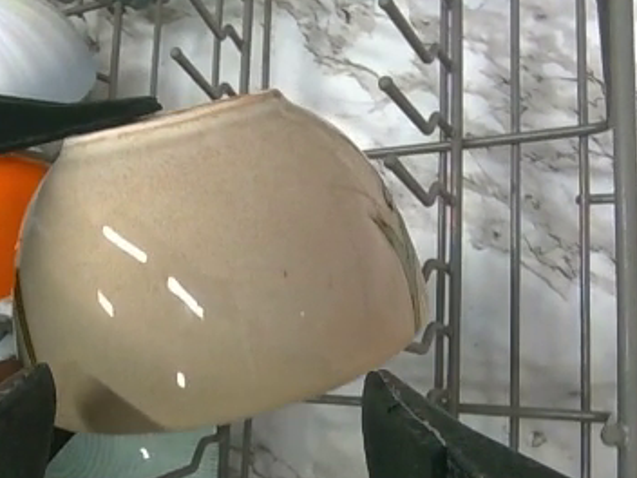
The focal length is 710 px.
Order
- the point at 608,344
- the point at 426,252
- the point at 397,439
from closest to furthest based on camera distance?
the point at 397,439 → the point at 608,344 → the point at 426,252

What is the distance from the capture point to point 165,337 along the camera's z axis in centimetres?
14.9

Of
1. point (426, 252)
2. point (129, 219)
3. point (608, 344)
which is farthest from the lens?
point (426, 252)

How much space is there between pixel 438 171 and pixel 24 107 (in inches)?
8.60

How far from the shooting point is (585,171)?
12.85 inches

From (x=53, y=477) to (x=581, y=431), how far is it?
21.9 cm

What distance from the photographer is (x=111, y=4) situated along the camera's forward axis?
1.313ft

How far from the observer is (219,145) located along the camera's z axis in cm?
16.1

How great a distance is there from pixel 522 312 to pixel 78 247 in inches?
8.82

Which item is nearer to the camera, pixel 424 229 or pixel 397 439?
pixel 397 439

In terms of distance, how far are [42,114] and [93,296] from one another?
0.060 m

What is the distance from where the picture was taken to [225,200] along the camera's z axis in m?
0.156

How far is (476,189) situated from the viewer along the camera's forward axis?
1.125ft

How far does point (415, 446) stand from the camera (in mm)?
103

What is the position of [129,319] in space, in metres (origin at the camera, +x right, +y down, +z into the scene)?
(-0.041, 0.017, 0.150)

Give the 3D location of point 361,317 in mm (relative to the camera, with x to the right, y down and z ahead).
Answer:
(9, 18, 160)

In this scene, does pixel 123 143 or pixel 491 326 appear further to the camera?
pixel 491 326

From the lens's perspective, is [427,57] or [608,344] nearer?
[608,344]

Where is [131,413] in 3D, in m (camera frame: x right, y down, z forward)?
(-0.042, 0.039, 0.153)

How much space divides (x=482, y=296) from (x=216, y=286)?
8.09 inches

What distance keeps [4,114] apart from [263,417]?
0.748 ft

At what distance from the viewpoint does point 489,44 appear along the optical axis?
13.99 inches

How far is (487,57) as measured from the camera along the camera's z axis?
35.4 cm
